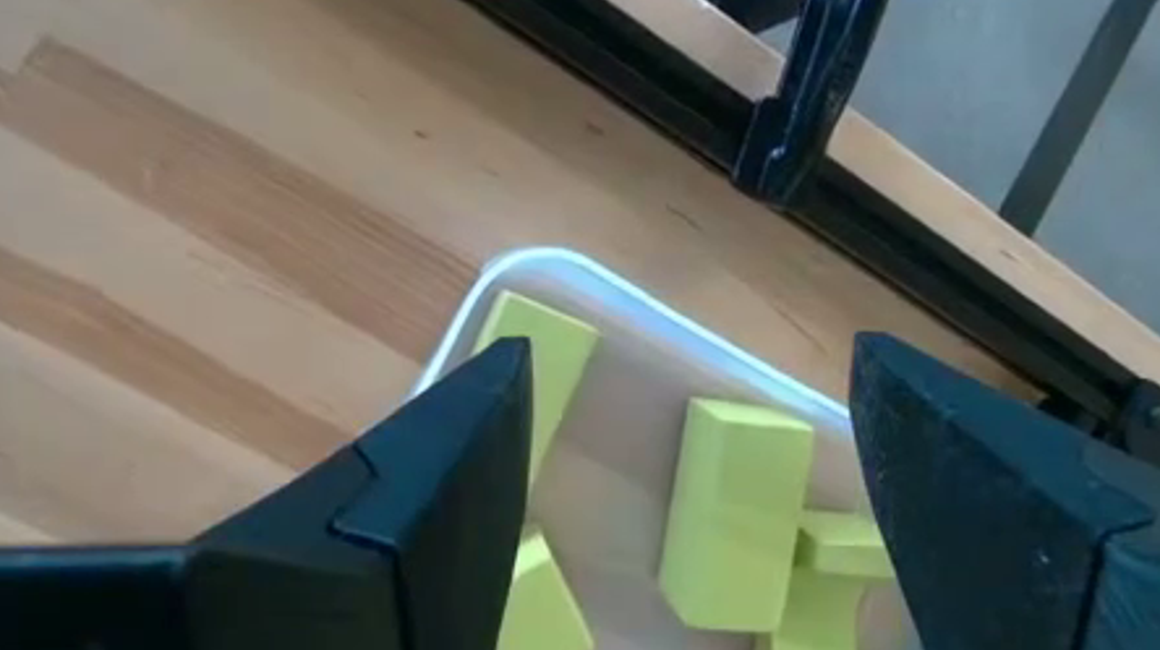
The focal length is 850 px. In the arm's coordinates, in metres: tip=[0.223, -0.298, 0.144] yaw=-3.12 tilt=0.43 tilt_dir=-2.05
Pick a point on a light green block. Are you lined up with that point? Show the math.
Light green block: pixel (745, 452)
Where the gripper would land: (543, 293)
Offset right in the image ≈ 0.056 m
Offset up in the image ≈ -0.045 m
Image right, in the arm's axes = (cos(yaw), sin(yaw)) = (cos(-3.12), sin(-3.12)) = (-1.000, -0.022)
Image up, in the arm's axes = (-sin(yaw), cos(yaw)) = (0.022, -1.000)
Move = offset right × image right + offset up × image up = 0.056 × (-1.000, -0.022) + (-0.045) × (0.022, -1.000) = (-0.057, 0.044) m
New position = tip + move = (0.223, -0.298) + (-0.057, 0.044) = (0.166, -0.254) m
Length of the move = √((-0.057)² + 0.044²) = 0.072 m
Lined up (within 0.02 m)? 0.072 ≥ 0.02, so no
